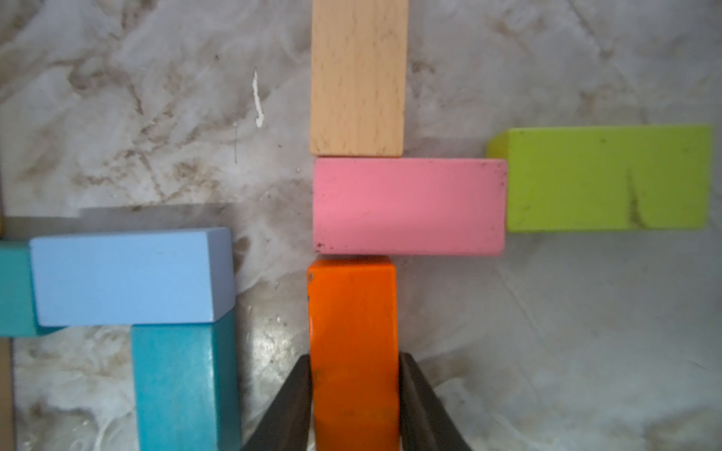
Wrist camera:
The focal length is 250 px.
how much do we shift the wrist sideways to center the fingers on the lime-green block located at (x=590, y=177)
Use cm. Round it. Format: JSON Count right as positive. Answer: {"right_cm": 7}
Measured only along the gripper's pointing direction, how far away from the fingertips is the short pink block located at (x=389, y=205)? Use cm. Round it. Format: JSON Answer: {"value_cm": 1}
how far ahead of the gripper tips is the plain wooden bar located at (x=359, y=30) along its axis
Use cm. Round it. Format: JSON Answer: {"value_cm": 3}
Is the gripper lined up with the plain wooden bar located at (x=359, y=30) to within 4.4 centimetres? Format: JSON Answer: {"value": false}
